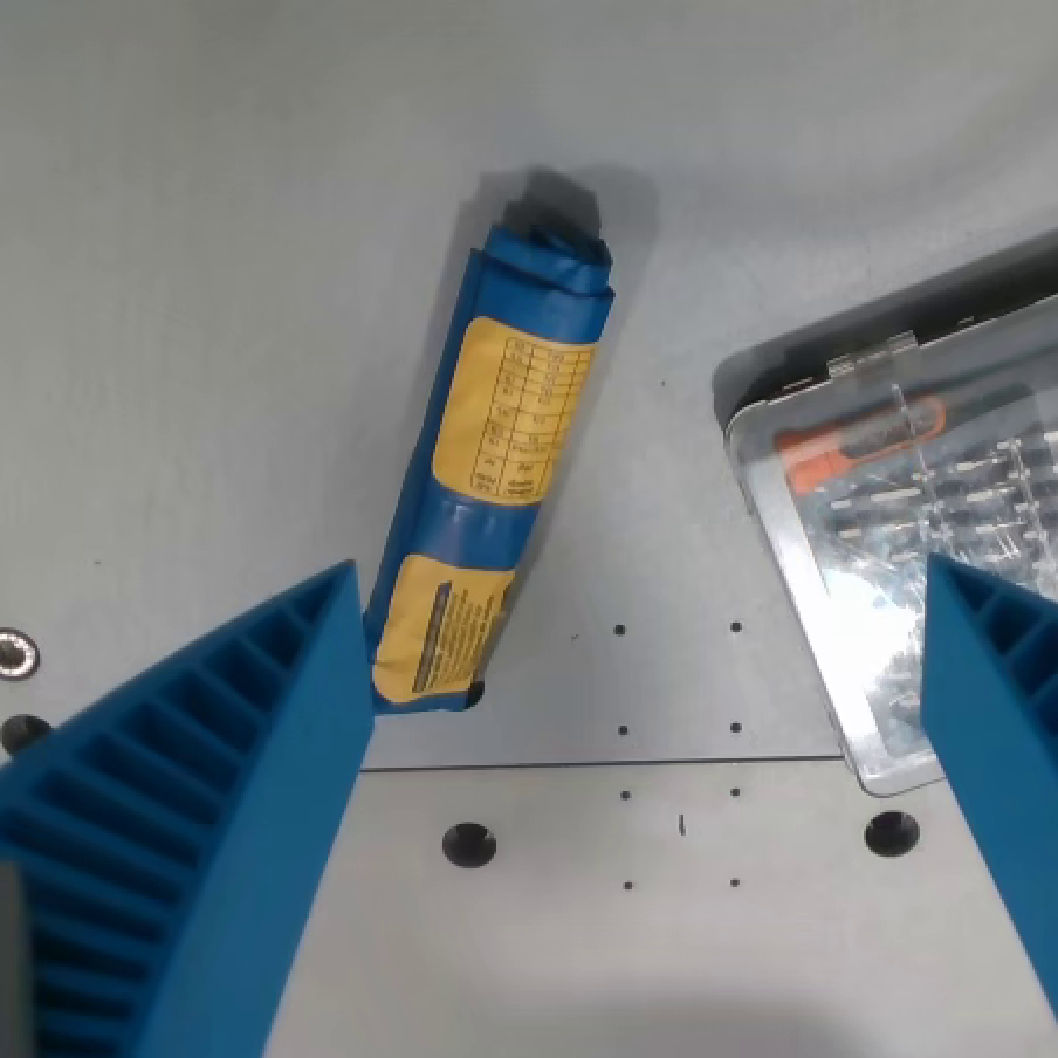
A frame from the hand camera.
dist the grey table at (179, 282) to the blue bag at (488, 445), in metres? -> around 0.098 m
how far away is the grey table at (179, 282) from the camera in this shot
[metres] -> around 0.390 m
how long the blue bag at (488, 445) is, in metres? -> around 0.151 m
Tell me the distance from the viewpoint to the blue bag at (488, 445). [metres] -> around 0.379 m
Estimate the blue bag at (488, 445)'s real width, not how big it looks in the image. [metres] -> around 0.038 m
